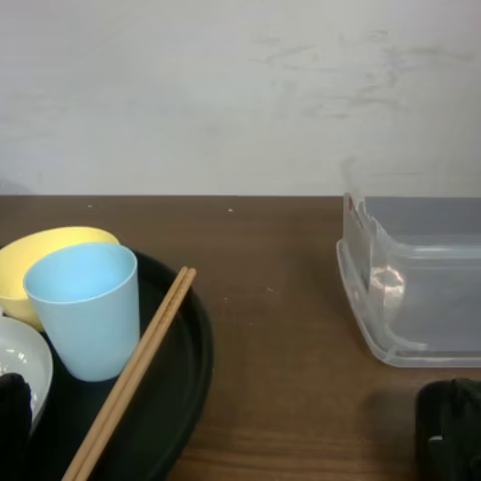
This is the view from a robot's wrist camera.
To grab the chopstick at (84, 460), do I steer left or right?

left

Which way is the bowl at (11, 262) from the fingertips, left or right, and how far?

21.3 centimetres to the left

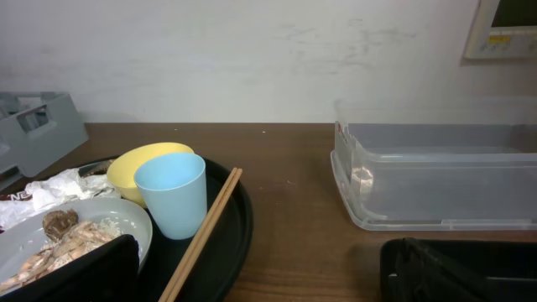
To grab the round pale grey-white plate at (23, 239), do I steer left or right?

left

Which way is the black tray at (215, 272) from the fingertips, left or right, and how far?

5.4 centimetres to the left

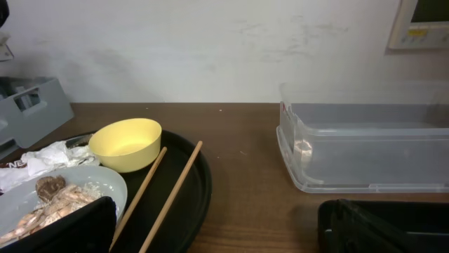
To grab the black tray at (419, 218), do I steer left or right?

right

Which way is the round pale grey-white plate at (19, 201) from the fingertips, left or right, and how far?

28.9 centimetres to the left

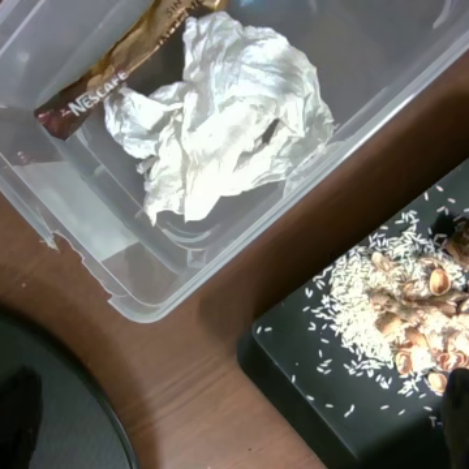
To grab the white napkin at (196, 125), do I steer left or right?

left

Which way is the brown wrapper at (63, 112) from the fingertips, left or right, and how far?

12.7 centimetres to the left

